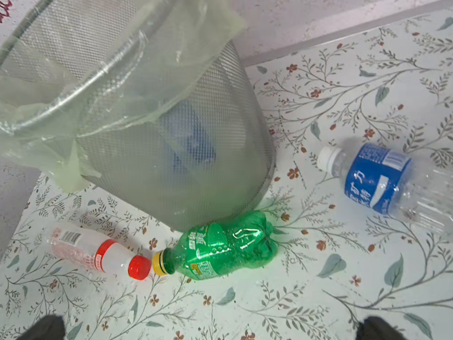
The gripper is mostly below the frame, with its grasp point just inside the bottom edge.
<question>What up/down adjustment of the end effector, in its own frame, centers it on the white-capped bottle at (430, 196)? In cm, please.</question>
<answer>9.1 cm down</answer>
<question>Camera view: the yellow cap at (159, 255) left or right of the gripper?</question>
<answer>left</answer>
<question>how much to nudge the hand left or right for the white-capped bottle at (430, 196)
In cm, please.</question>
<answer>23.4 cm right</answer>
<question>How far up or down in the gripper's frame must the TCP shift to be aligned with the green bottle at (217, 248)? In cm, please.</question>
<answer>15.8 cm down</answer>
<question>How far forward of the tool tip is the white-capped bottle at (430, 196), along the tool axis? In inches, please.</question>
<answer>roughly 8.7 in</answer>
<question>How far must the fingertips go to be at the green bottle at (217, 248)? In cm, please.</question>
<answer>roughly 26.9 cm</answer>
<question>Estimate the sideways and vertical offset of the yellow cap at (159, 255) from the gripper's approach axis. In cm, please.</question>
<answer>7.3 cm left, then 19.9 cm down</answer>
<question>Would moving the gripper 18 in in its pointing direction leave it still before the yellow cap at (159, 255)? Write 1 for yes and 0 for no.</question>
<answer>0</answer>
